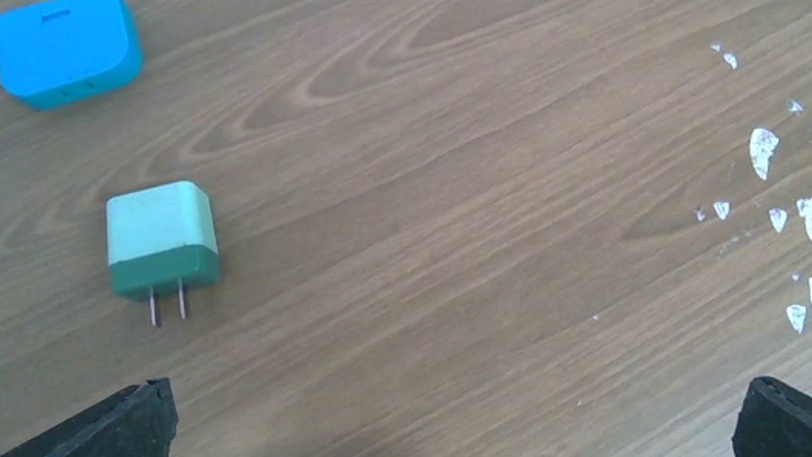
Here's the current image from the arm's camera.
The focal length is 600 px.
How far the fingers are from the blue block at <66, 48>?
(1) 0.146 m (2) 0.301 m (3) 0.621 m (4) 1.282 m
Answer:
(2) 0.301 m
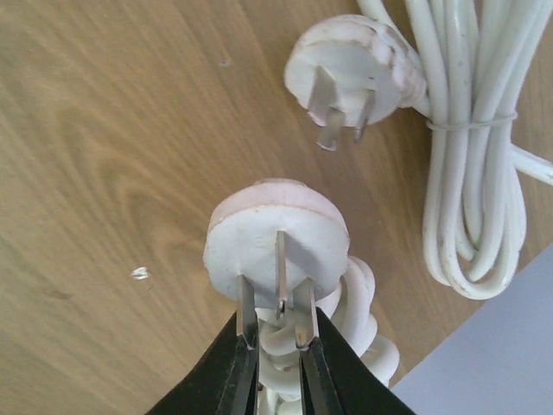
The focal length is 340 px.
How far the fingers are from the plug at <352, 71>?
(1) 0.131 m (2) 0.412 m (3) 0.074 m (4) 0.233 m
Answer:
(3) 0.074 m
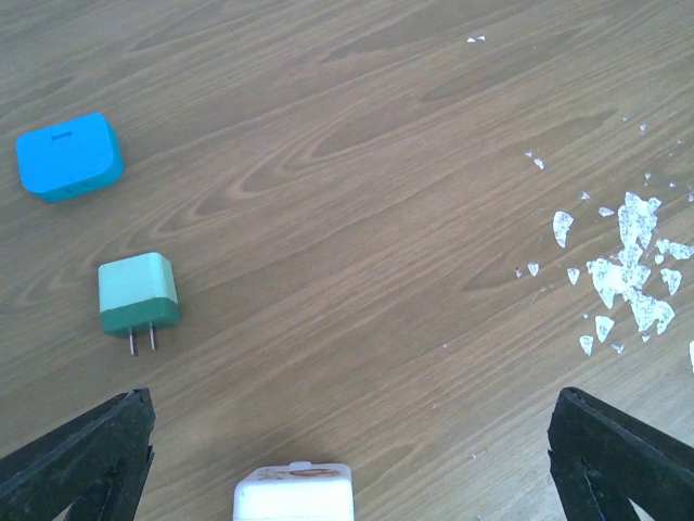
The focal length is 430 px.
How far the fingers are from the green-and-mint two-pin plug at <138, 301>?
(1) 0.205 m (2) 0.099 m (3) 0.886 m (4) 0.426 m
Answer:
(1) 0.205 m
